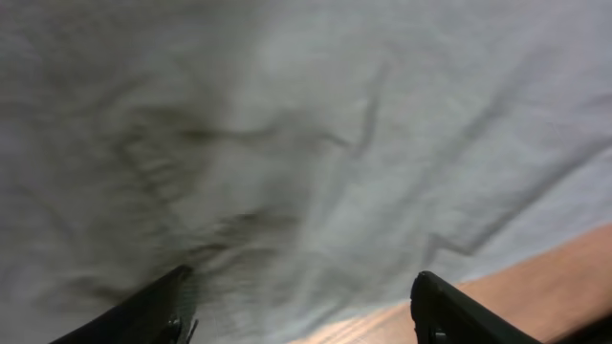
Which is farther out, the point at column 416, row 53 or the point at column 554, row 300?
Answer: It's the point at column 554, row 300.
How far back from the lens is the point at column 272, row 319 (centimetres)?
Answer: Estimated at 24.6cm.
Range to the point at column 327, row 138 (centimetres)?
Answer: 20.1cm or so.
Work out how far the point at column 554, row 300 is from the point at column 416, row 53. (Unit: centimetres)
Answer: Roughly 33.8cm in a straight line.
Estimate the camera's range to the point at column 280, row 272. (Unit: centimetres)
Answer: Roughly 23.1cm.
